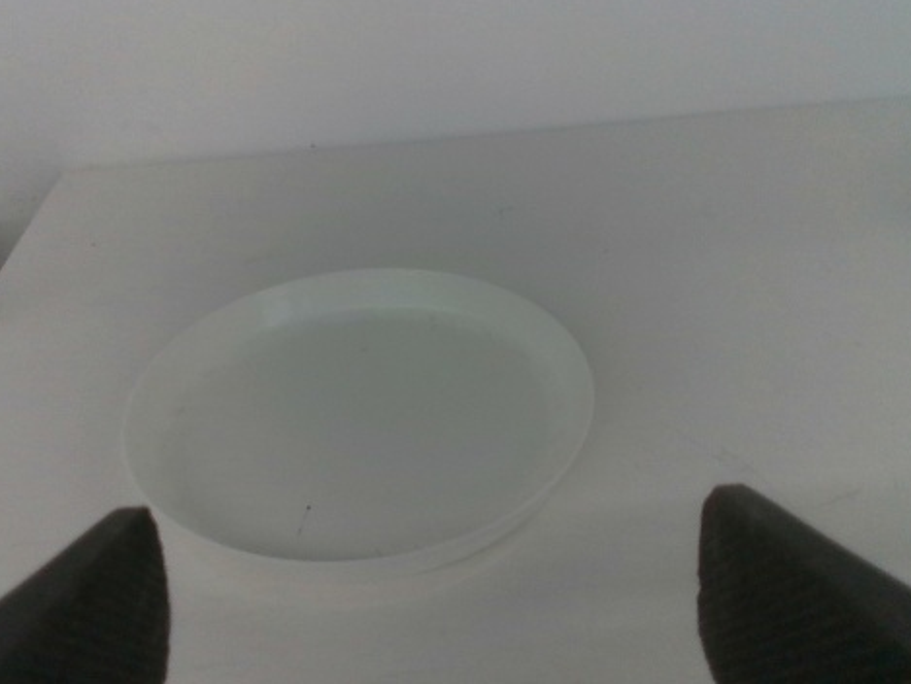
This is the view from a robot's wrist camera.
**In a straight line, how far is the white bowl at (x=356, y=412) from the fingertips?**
25.1 centimeters from the fingertips.

